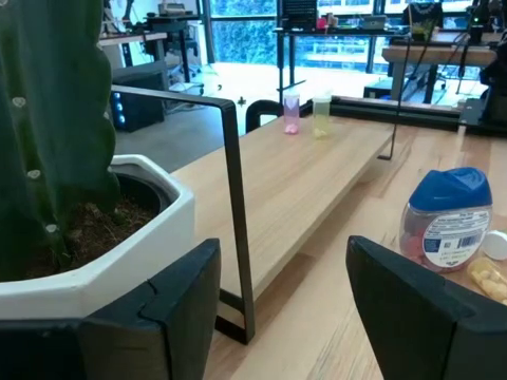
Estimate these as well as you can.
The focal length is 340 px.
### if the hand moves 0.03 m straight ahead, does it still fall short of the green cactus @ (26, 227)
Yes or no?
Yes

### Is the green cactus @ (26, 227) located at the right of the gripper, in this picture? Yes or no?
No

